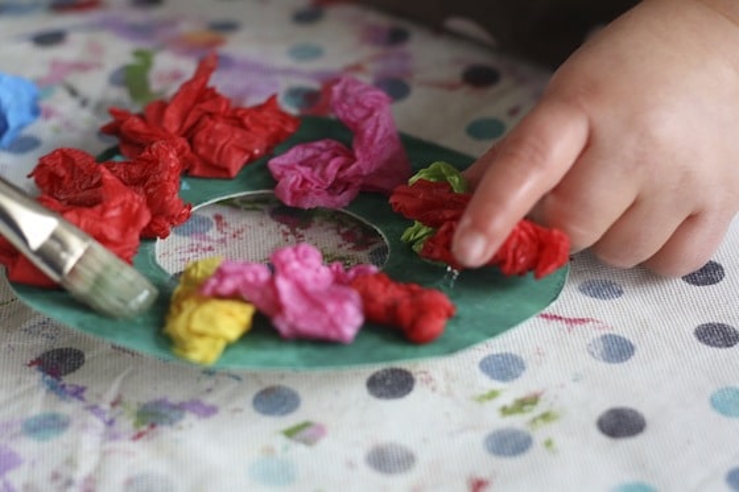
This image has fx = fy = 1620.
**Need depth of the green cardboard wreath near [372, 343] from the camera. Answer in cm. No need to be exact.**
39 centimetres

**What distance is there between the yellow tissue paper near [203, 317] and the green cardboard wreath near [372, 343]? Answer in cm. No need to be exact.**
4 centimetres

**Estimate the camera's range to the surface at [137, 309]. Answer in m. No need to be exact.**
0.39 metres

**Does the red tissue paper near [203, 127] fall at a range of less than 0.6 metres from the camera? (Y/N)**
Y

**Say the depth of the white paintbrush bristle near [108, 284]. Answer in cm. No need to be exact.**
39 centimetres

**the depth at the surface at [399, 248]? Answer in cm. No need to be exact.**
42 centimetres

